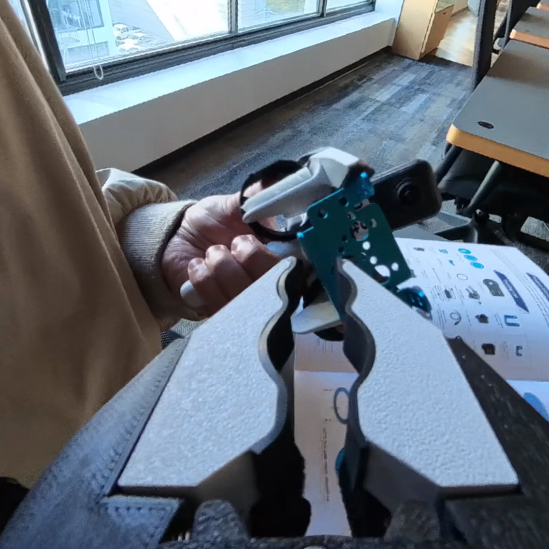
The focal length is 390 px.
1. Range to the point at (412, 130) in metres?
Depth: 2.77 m.
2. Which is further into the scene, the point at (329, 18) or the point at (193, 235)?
The point at (329, 18) sits farther back.
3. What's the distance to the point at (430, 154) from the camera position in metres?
The depth is 2.48 m.
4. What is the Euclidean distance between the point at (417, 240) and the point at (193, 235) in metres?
Roughly 0.30 m in a straight line.
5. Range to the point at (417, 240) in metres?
I'd estimate 0.47 m.
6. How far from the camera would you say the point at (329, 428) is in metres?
That's 0.28 m.
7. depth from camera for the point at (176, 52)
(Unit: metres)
It's roughly 2.20 m from the lens.
